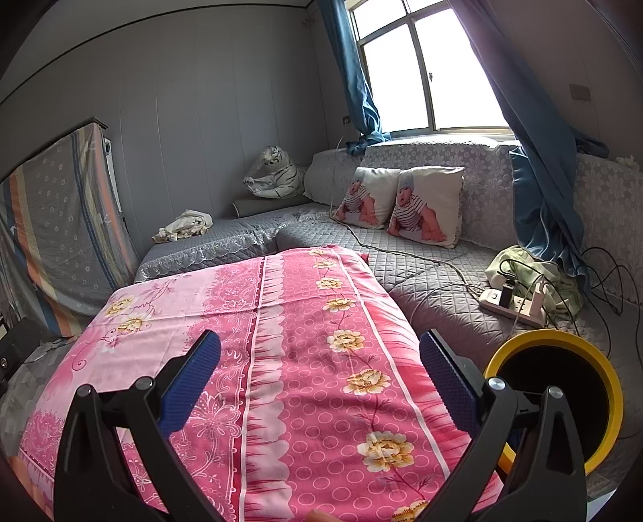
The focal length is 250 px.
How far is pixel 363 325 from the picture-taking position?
1.151 feet

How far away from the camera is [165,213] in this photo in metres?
1.985

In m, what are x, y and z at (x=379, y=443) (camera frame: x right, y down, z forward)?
(0.054, 0.170, 0.178)

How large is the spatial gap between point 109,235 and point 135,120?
1156 millimetres

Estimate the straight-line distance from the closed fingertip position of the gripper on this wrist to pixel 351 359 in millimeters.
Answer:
185

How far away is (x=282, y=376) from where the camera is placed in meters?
0.280

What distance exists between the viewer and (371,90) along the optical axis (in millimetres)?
1850

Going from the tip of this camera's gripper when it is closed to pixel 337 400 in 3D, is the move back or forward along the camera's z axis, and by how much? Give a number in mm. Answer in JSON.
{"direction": "forward", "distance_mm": 100}

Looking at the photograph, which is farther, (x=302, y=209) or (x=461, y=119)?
(x=302, y=209)

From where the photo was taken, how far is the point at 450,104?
4.329 ft

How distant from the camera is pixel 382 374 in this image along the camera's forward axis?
0.259 meters

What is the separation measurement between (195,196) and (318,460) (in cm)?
239.6

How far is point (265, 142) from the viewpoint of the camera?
88.69 inches

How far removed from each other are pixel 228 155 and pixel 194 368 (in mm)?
2450

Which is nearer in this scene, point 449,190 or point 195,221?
point 449,190

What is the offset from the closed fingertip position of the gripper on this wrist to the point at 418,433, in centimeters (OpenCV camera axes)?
(9.1, 12.7, 4.9)

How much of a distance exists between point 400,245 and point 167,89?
248.4 centimetres

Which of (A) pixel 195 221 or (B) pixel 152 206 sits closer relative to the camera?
(A) pixel 195 221

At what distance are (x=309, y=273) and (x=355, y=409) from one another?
337 mm

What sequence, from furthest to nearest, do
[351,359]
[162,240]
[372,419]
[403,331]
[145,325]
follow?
[162,240] > [145,325] > [403,331] > [351,359] > [372,419]

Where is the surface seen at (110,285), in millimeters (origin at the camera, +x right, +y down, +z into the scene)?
(-1684, 198, 1428)

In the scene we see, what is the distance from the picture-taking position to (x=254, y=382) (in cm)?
27.8

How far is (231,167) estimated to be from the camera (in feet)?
7.125

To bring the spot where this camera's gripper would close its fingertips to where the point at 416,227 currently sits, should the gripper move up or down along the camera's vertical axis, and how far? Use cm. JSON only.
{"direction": "up", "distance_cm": 18.4}

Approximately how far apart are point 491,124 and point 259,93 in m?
2.131

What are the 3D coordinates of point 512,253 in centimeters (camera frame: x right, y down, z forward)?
(59.8, -2.4, 60.3)

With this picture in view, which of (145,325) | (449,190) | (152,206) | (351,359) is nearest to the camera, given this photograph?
(351,359)
